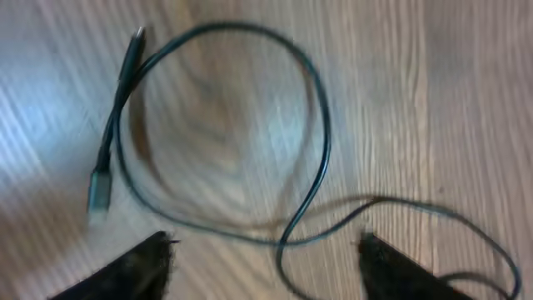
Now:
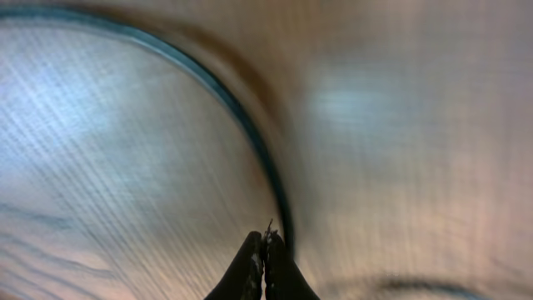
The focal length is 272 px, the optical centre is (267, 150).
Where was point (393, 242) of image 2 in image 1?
[385, 170]
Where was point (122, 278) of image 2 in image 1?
[241, 181]
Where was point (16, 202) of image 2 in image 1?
[204, 123]
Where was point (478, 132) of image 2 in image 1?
[424, 110]
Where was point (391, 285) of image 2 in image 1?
[383, 199]
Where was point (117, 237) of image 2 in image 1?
[247, 151]
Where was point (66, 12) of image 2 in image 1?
[265, 35]
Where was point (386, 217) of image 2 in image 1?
[382, 153]
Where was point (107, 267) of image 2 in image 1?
[235, 171]
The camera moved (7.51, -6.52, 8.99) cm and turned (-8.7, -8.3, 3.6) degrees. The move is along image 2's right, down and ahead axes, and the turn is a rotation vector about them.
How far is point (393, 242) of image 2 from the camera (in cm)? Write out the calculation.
Same point in image 1: (385, 170)
Lens distortion: small
Without the rotation = (385, 170) rotated by (8.7, 8.3, -3.6) degrees = (436, 119)
Disparity in y = 119 - 242 = -123 px
Pixels from centre = 119 - 150 = -31 px
Depth = (focal length * move down - pixels from centre * move ahead) / disparity = (272 * (-6.52) - (-31) * 8.99) / (-123) = (-1773.44 - (-278.69)) / (-123) = -1494.75 / (-123) = 12.2 cm
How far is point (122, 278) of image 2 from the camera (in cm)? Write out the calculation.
Same point in image 1: (241, 181)
Lens distortion: small
Without the rotation = (241, 181) rotated by (8.7, 8.3, -3.6) degrees = (281, 140)
Disparity in x = 281 - 122 = 159 px
Pixels from centre = 281 - 267 = 14 px
Depth = (focal length * move right - pixels from centre * move ahead) / disparity = (272 * 7.51 - 14 * 8.99) / 159 = (2042.72 - 125.86) / 159 = 1916.86 / 159 = 12.1 cm
